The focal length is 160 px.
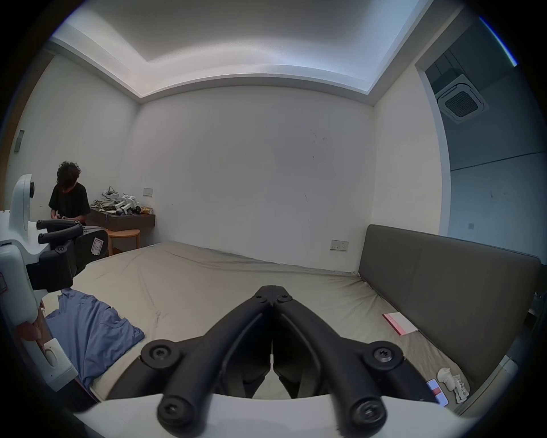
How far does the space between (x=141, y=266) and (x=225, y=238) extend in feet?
2.696

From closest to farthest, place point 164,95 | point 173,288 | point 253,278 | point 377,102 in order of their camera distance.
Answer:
point 173,288 → point 253,278 → point 377,102 → point 164,95

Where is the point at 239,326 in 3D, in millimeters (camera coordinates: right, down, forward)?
(-16, 51, 65)

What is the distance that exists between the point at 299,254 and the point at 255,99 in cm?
168.0

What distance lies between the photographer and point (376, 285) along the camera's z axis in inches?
40.53

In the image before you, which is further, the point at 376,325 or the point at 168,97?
the point at 168,97

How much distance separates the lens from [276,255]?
148.5cm

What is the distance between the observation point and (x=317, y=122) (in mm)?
1399

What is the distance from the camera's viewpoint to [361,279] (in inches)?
49.69

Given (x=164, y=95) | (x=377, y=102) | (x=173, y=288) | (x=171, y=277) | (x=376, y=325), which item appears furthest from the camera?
(x=164, y=95)

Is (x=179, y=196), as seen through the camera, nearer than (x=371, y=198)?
No

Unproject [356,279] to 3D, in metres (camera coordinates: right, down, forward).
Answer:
(0.739, 0.538, 1.257)

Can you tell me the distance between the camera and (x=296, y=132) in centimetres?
141.9

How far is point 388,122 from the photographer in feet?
3.631

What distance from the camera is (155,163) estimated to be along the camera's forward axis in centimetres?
153.0

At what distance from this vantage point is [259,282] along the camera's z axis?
103.1 cm

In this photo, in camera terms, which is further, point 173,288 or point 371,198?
point 371,198

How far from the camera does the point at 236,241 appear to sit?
59.16 inches

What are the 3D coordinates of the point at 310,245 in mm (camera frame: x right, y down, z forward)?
(343, 245, 1461)

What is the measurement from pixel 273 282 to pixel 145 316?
822 mm

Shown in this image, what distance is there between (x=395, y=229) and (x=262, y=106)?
1668 millimetres

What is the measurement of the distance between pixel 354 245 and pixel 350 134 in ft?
3.654

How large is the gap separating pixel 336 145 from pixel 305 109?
19.72 inches
